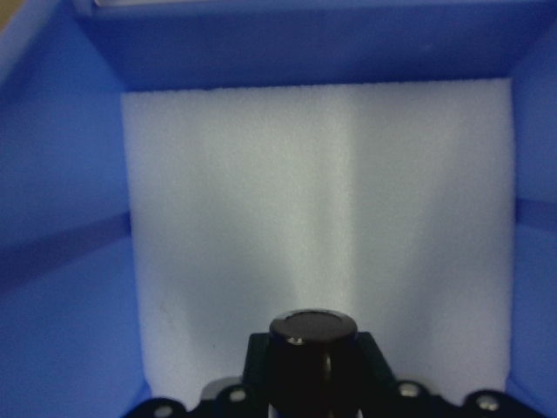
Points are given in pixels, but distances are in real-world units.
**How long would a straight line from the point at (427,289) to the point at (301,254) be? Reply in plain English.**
About 6.8 centimetres.

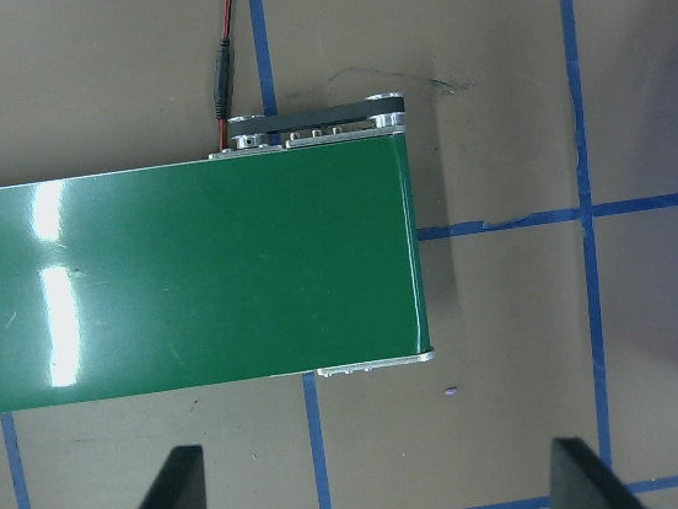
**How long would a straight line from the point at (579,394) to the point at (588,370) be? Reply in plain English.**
About 2.1 centimetres.

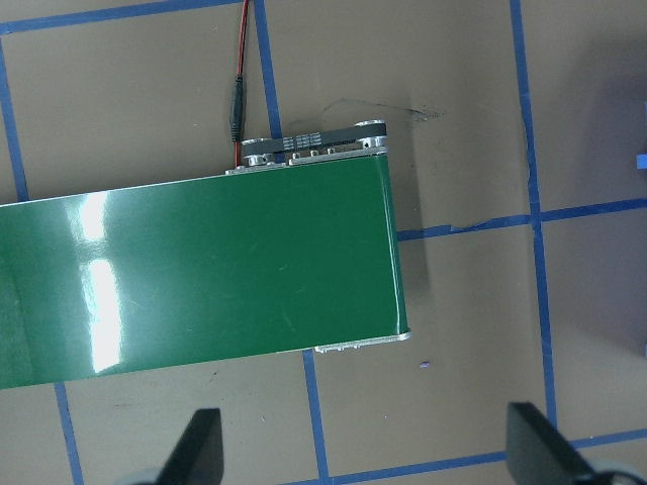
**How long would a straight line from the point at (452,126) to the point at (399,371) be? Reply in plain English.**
About 24.5 centimetres.

